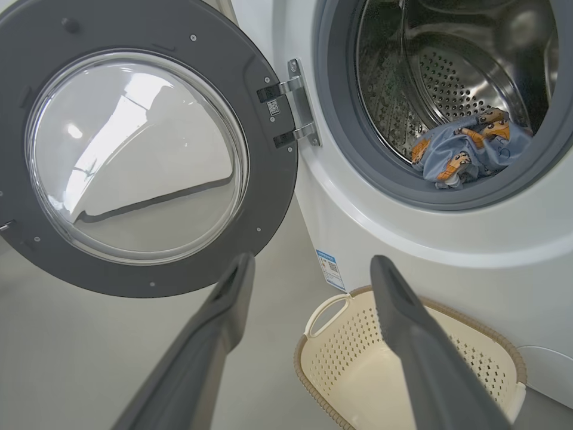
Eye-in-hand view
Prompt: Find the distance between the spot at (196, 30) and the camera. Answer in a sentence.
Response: Seen from the camera, the spot at (196, 30) lies at a depth of 379 mm.

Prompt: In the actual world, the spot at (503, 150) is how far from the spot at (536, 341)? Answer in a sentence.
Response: A straight line from the spot at (503, 150) to the spot at (536, 341) would be 238 mm long.

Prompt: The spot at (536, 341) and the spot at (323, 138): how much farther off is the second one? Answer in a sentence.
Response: Compared with the spot at (536, 341), the spot at (323, 138) is farther from the lens by 148 mm.

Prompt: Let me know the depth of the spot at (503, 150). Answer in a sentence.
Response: The camera sees the spot at (503, 150) at a depth of 328 mm.

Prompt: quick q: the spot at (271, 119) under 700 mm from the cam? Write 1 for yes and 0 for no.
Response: 1

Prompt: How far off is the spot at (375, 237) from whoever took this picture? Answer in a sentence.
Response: Seen from the camera, the spot at (375, 237) lies at a depth of 472 mm.

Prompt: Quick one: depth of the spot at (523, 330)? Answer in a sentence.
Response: Looking through the camera, the spot at (523, 330) is about 336 mm away.

